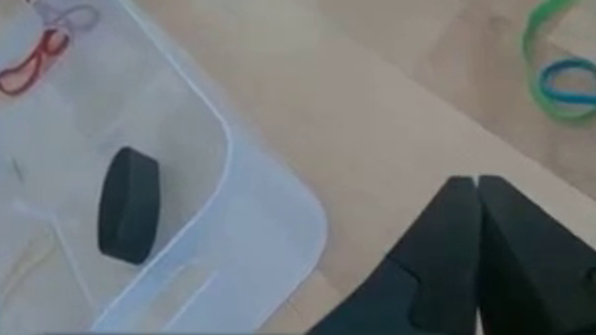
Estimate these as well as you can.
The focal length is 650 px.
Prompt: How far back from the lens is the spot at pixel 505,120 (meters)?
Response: Somewhere near 0.264 m.

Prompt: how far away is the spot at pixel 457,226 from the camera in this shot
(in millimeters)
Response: Maybe 84 mm.

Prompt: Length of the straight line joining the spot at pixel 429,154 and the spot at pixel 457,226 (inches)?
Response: Roughly 7.8 in.

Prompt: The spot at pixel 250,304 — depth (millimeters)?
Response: Around 277 mm.

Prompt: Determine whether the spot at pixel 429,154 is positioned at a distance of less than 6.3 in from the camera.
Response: no

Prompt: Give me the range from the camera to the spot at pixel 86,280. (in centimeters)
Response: Depth: 36.8 cm.

